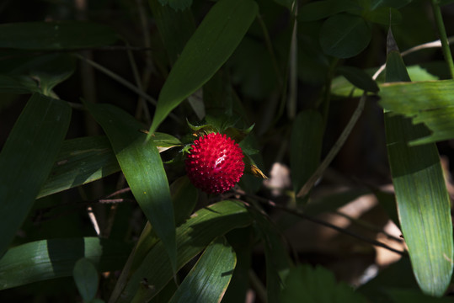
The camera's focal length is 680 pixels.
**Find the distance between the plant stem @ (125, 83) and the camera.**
From the lens, the plant stem @ (125, 83) is about 17.1 cm away.

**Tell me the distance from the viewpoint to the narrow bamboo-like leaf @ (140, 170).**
In camera coordinates, the narrow bamboo-like leaf @ (140, 170) has a depth of 12.8 cm.

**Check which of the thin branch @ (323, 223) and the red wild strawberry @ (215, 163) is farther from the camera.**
As for the thin branch @ (323, 223) and the red wild strawberry @ (215, 163), the farther away is the thin branch.

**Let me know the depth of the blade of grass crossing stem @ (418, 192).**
Along the camera's viewing axis, the blade of grass crossing stem @ (418, 192) is 12.6 cm out.

